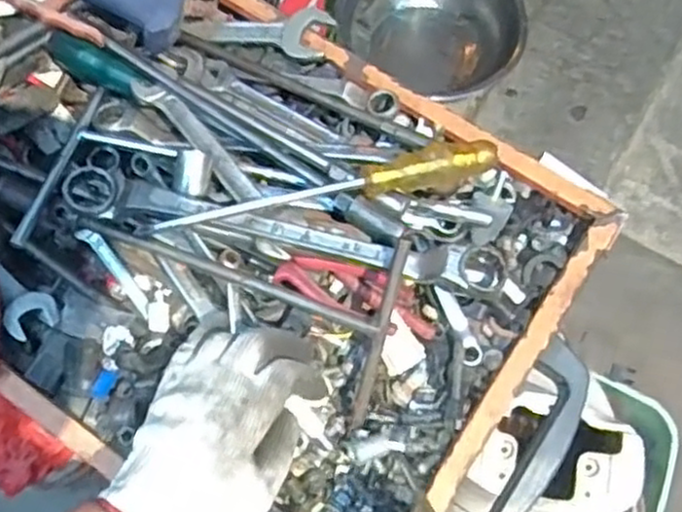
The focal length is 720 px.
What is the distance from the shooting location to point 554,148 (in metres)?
1.451

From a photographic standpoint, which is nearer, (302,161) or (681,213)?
(302,161)

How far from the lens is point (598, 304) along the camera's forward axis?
135.3 centimetres

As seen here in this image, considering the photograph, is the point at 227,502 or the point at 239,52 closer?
the point at 227,502

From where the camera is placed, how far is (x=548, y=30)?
5.157 feet

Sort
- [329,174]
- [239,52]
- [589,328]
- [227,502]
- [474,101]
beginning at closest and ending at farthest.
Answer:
[227,502] < [329,174] < [239,52] < [589,328] < [474,101]

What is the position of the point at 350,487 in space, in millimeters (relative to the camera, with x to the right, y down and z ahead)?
(6, 156, 486)

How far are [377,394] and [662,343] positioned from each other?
1.048 meters

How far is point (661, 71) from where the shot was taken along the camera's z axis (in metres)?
1.555

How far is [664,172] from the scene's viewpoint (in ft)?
4.703

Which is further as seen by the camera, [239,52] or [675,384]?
[675,384]

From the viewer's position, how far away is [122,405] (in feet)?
1.566

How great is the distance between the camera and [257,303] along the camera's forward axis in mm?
498

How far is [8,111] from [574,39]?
52.43 inches

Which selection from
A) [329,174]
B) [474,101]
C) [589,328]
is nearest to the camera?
[329,174]

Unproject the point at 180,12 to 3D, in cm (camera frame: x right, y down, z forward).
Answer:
(-11.9, -18.1, 52.7)

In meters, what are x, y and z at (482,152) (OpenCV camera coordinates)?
(0.094, -0.069, 0.486)

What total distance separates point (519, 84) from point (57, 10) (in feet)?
3.775

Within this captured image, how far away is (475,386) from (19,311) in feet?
1.065

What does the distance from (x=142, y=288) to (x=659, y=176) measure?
120.2 centimetres

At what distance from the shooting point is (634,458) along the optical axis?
2.660 feet

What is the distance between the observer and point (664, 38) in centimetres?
161.1
